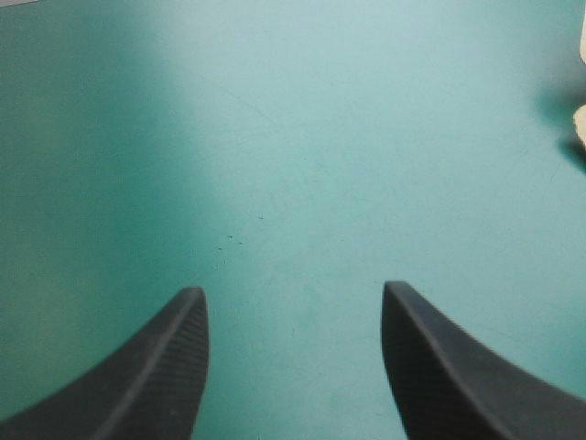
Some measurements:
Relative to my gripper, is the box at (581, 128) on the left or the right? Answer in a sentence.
It's right for the box at (581, 128).
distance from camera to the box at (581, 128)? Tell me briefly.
Looks like 36.6 cm.
